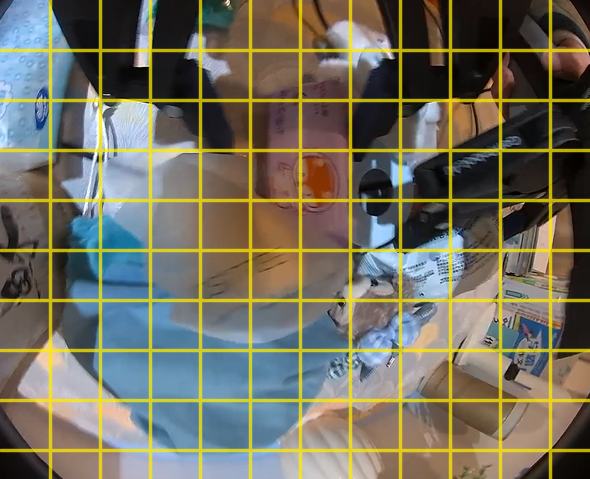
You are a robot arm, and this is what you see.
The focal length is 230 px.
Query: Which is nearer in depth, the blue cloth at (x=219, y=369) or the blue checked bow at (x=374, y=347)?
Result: The blue cloth is nearer the lens.
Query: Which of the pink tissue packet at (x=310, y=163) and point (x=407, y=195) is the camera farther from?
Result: Point (x=407, y=195) is the more distant one.
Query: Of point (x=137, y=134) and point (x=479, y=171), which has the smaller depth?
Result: The closer one is point (x=479, y=171).
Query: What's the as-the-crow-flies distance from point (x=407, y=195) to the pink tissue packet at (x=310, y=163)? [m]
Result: 0.08 metres
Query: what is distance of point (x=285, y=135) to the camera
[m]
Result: I'd estimate 0.10 metres.
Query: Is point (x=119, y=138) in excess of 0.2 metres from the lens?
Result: No
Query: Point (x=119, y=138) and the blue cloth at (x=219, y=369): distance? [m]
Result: I'd say 0.12 metres.
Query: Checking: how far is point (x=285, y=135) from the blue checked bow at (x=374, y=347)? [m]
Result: 0.12 metres or so.
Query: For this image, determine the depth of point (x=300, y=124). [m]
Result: Depth: 0.10 metres.
